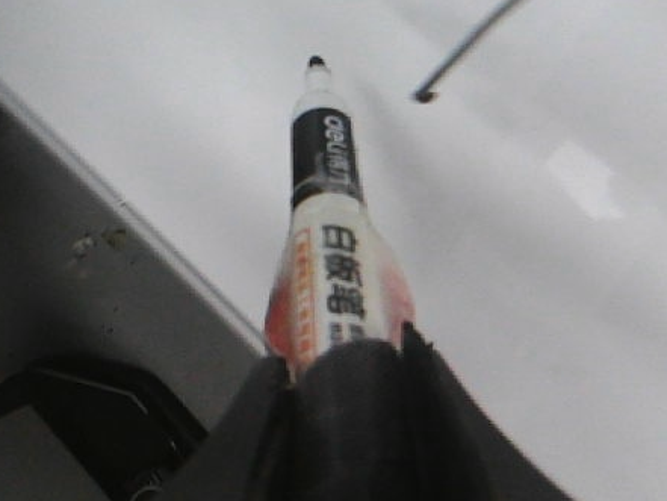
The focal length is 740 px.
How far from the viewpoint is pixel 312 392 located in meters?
0.10

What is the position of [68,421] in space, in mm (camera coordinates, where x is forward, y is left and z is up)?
(958, 332, -214)

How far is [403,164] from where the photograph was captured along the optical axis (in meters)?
0.25

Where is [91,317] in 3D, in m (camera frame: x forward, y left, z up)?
(1.147, 0.368, -0.100)

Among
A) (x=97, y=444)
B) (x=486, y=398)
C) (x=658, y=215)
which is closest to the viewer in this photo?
(x=658, y=215)

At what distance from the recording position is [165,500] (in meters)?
0.08

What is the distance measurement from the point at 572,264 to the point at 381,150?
0.240 ft

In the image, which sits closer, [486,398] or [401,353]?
[401,353]

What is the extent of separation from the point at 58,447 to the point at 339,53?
30.48 inches

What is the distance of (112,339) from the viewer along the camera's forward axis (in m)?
1.14

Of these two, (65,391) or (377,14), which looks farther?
(65,391)

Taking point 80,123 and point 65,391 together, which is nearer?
point 80,123

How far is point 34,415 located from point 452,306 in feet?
2.50

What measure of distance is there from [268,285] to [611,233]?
7.12 inches

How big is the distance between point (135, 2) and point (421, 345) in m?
0.23

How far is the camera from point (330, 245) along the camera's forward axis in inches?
5.40

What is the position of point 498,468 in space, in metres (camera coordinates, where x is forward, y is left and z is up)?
(0.080, -0.017, -0.023)

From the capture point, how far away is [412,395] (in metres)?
0.10

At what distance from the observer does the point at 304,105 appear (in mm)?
173

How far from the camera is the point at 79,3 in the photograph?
0.33 meters

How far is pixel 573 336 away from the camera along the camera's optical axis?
0.24 m

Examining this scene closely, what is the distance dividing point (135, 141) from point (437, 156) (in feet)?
0.59

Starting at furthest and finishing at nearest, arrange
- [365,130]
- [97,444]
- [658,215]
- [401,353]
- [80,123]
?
[97,444]
[80,123]
[365,130]
[658,215]
[401,353]
